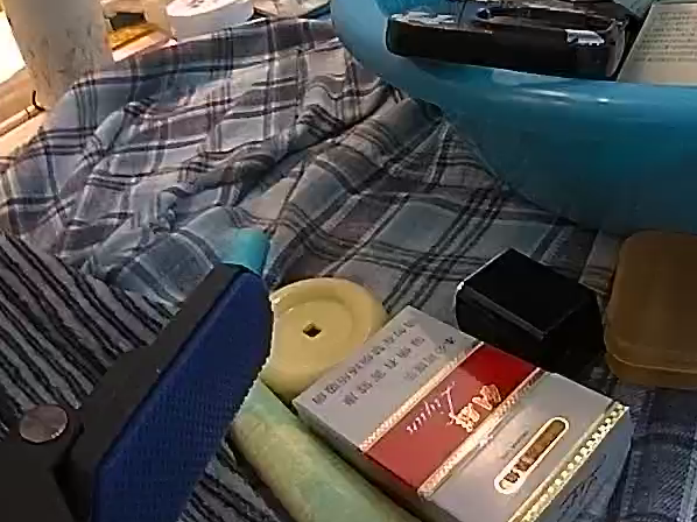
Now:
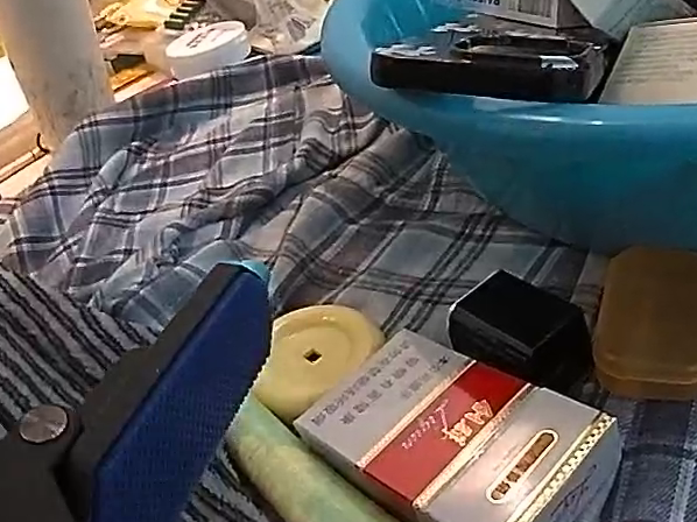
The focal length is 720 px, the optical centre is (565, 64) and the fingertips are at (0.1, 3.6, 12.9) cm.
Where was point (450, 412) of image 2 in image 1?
[457, 395]
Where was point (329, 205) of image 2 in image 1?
[331, 174]
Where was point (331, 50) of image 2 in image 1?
[342, 15]
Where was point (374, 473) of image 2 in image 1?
[377, 458]
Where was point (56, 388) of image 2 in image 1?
[48, 359]
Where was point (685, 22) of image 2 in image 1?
out of view
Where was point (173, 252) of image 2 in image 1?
[169, 217]
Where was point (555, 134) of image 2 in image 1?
[572, 111]
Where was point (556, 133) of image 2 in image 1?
[574, 110]
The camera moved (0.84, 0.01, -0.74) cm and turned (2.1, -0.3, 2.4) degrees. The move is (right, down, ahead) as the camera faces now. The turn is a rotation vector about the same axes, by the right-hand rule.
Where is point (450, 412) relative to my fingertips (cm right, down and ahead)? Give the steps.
Match in image 1: (457, 395)
Lens distortion: too large to triangulate
Estimated depth: about 19.7 cm
Right of the camera: about -3.5 cm
Down from the camera: about 10.5 cm
Offset = (right, down, depth) - fingertips = (-3.5, 10.5, 19.7) - (0.1, 3.6, 12.9) = (-3.6, 6.9, 6.8) cm
Between the fingers? no
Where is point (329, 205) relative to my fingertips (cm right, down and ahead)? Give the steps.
Match in image 1: (331, 174)
Lens distortion: too large to triangulate
Estimated depth: about 32.9 cm
Right of the camera: about -11.4 cm
Down from the camera: about 6.8 cm
Offset = (right, down, depth) - fingertips = (-11.4, 6.8, 32.9) - (0.1, 3.6, 12.9) = (-11.5, 3.2, 20.0) cm
Between the fingers? no
